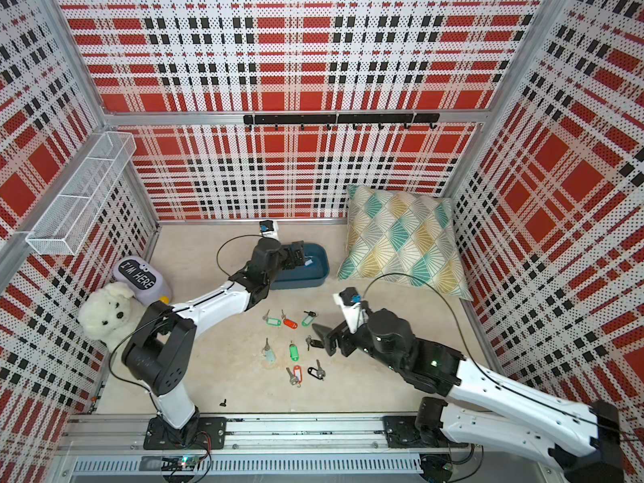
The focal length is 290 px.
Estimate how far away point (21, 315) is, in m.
0.636
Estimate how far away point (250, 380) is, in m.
0.844
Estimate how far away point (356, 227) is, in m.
1.039
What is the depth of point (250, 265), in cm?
69.9
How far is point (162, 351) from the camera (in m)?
0.468
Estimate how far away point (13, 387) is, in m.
0.618
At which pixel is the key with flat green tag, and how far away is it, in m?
(274, 322), 0.949 m
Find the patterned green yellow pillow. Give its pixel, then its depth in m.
(384, 239), 0.968 m
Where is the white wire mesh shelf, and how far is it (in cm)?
(64, 227), 70.1 cm
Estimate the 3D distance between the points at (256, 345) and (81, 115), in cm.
83.9
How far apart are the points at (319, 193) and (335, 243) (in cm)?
21.5
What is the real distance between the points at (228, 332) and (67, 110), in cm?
76.2
